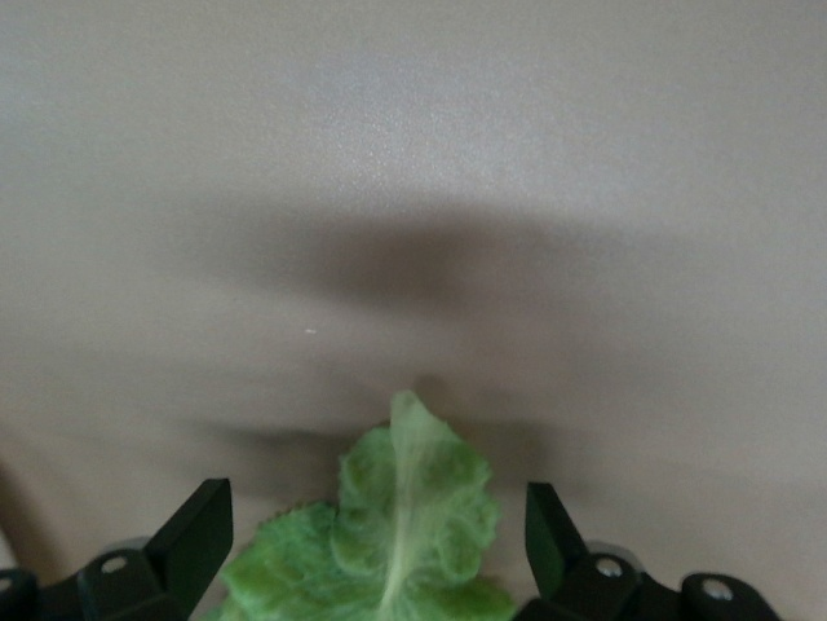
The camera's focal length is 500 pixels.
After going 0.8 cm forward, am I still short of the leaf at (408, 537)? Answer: Yes.
